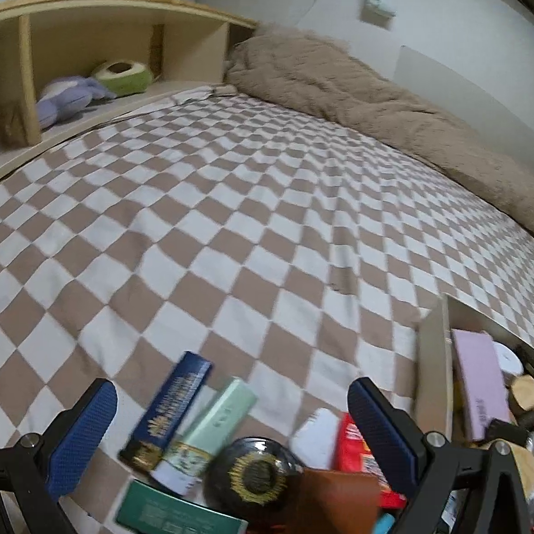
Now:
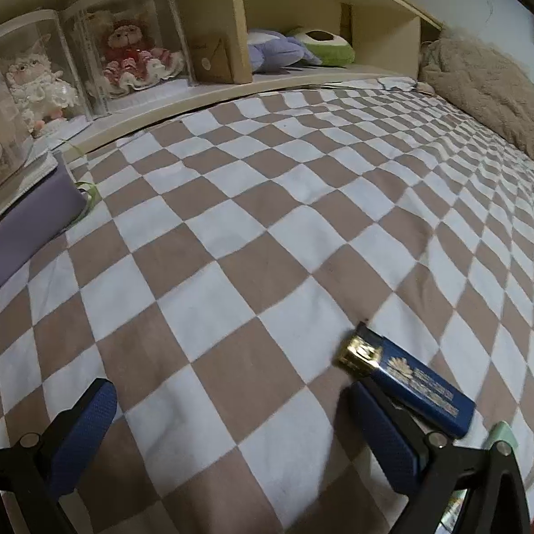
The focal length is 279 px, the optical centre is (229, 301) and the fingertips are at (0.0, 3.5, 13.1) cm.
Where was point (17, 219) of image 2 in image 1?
out of view
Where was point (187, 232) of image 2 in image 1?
out of view
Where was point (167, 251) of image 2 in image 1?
out of view
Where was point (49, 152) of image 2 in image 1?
out of view
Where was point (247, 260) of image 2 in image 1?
[10, 313]
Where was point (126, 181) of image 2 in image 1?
out of view
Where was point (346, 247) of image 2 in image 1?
[73, 282]
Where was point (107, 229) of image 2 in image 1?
out of view
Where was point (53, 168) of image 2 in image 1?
out of view
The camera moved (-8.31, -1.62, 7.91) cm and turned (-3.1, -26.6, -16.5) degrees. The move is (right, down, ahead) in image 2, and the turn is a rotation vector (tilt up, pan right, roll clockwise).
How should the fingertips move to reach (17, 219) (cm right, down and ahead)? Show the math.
Same point in image 1: out of view, so can't triangulate
Depth by eye ≈ 15.3 cm
Right of the camera ≈ -15.4 cm
Down from the camera ≈ -6.0 cm
From the fingertips = (right, down, depth) - fingertips = (-15.4, -6.0, 15.3) - (0.0, 3.5, 13.1) = (-15.4, -9.5, 2.2) cm
Between the fingers? no
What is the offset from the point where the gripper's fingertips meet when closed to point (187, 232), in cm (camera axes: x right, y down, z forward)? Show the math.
Same point in image 1: out of view, so can't triangulate
Depth by eye ≈ 16.4 cm
Right of the camera ≈ -2.6 cm
Down from the camera ≈ -4.2 cm
From the fingertips = (right, down, depth) - fingertips = (-2.6, -4.2, 16.4) - (0.0, 3.5, 13.1) = (-2.6, -7.7, 3.3) cm
Between the fingers? no
